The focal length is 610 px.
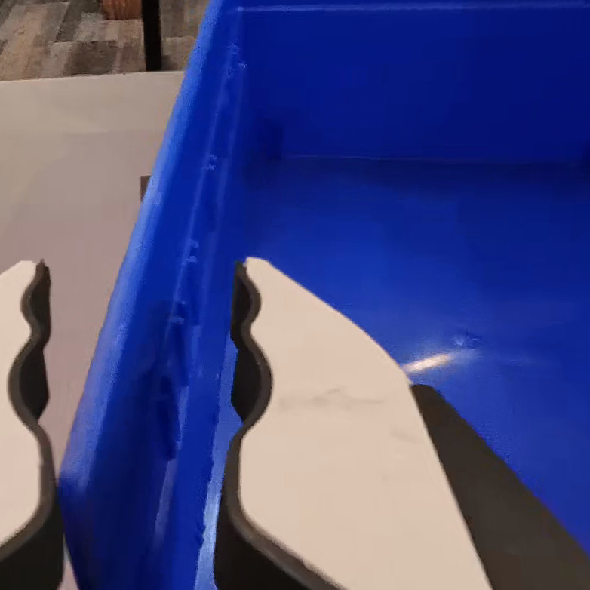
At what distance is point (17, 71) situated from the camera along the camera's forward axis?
6.673 ft

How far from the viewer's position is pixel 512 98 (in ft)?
1.09

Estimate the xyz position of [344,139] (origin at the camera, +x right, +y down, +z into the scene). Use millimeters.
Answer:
(20, -81, 342)

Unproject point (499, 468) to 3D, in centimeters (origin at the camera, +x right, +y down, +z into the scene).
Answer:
(2.4, 2.3, 8.6)

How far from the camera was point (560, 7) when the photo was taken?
30.5cm

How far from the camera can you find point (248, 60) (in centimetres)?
31.0

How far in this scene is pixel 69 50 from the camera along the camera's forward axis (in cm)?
218.0

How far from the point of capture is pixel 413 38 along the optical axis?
12.20 inches

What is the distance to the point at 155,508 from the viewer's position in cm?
12.9

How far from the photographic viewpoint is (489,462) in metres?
0.09

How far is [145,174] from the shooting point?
0.33 m
